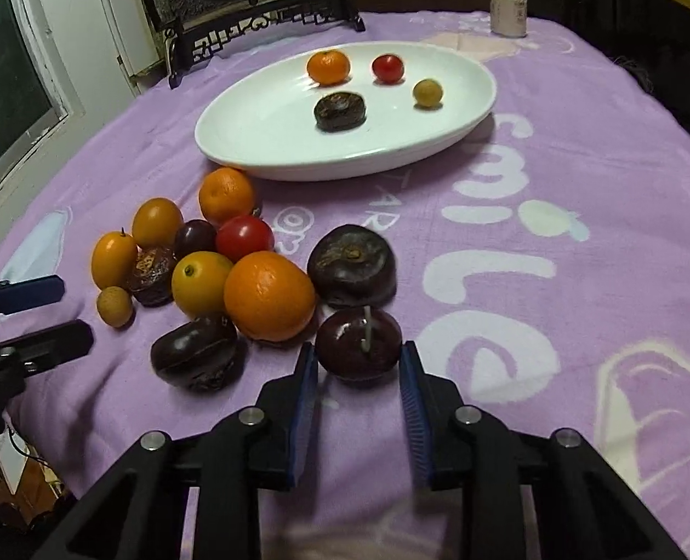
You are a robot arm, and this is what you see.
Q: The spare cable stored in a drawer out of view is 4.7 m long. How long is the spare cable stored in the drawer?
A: 4.7 m
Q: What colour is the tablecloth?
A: Light purple
Q: Which is closer to where the photo was taken from, pixel (x=106, y=185) or pixel (x=563, y=44)?
A: pixel (x=106, y=185)
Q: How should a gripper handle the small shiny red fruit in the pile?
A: Gently, to avoid squashing it
Q: In the actual world, pixel (x=398, y=255) is how far from pixel (x=590, y=257)? Use centimeters. Digits only.
A: 10.5
Q: Pixel (x=398, y=255) closer than the dark plum at pixel (x=358, y=350)?
A: No.
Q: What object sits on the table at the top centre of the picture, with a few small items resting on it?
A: An oval plate
Q: Let me know the depth of pixel (x=590, y=257). Use centimeters. Digits only.
A: 14.3
